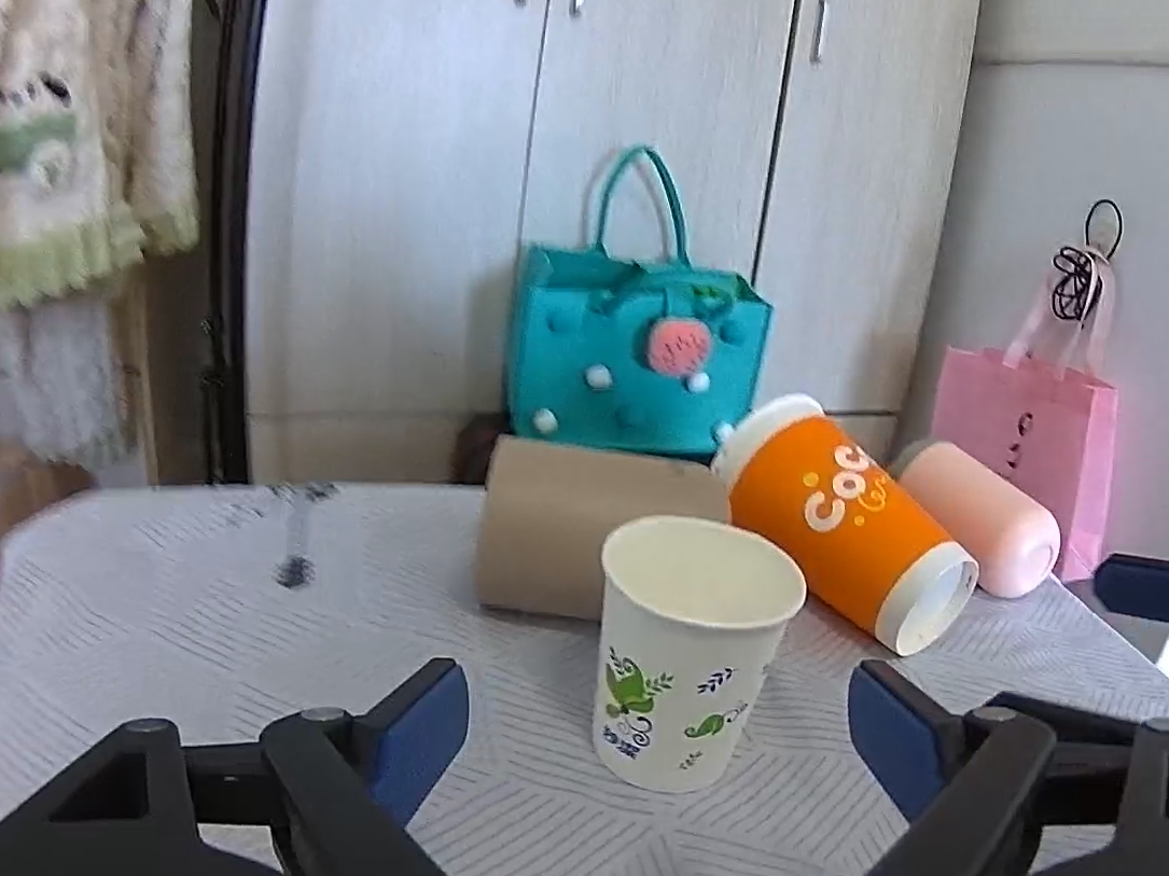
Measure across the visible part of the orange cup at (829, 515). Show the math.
Real span ≈ 15.0 cm
Edges: (738, 426), (945, 630)
Span in pixels = √((945 − 738)² + (630 − 426)²) = 291 px
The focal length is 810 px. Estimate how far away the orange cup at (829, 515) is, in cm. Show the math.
Depth = focal length × real span ÷ span in pixels = 810 × 15.0 ÷ 291 = 41.8 cm
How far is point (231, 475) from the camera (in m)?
0.965
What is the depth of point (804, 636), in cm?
37.6
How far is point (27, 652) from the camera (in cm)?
25.2
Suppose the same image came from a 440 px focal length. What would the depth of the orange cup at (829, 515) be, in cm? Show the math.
Depth = focal length × real span ÷ span in pixels = 440 × 15.0 ÷ 291 = 22.7 cm
